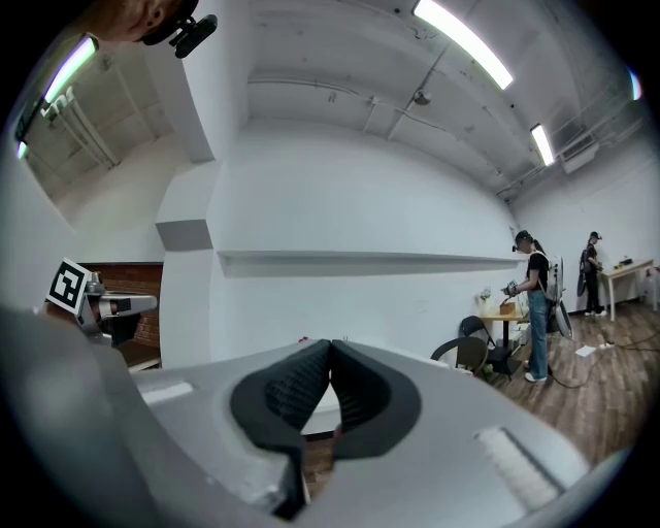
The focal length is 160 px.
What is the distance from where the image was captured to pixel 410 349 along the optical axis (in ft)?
3.973

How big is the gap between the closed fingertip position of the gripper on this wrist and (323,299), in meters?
1.073

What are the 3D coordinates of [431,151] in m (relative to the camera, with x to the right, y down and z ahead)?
(1.542, -1.719, 1.851)

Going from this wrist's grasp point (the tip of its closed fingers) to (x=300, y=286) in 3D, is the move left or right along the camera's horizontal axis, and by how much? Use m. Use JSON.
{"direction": "left", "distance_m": 0.223}

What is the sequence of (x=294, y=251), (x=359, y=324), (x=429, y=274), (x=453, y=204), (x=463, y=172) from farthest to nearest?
(x=463, y=172), (x=453, y=204), (x=429, y=274), (x=359, y=324), (x=294, y=251)

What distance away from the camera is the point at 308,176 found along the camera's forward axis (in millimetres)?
1226

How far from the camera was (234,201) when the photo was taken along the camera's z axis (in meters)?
1.023

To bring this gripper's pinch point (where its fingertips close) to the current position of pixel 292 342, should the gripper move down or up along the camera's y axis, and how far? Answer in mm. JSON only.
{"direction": "down", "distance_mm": 523}

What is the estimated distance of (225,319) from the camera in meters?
0.960

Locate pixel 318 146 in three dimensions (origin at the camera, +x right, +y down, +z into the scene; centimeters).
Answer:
(-13.4, -116.7, 135.8)

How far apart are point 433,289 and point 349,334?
1.001 m

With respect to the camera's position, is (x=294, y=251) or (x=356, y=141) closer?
(x=294, y=251)

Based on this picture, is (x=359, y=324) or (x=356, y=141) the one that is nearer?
(x=359, y=324)

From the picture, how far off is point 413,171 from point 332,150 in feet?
3.304

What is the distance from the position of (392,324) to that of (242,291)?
122.4cm

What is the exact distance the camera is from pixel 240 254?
1.012m

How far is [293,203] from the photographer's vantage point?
1.123 meters

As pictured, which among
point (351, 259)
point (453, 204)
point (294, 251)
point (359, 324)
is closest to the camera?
point (294, 251)

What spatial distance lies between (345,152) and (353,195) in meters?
0.597

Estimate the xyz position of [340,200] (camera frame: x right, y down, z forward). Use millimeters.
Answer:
(77, -509, 1227)

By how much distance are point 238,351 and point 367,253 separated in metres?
1.204

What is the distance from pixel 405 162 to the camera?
1.634 metres

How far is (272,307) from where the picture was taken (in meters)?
1.059

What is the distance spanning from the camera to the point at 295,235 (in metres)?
1.061

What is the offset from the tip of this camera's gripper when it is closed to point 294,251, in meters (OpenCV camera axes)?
(-0.245, -0.131, 0.935)

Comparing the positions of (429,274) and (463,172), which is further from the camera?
(463,172)

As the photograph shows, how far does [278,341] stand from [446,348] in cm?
153.7
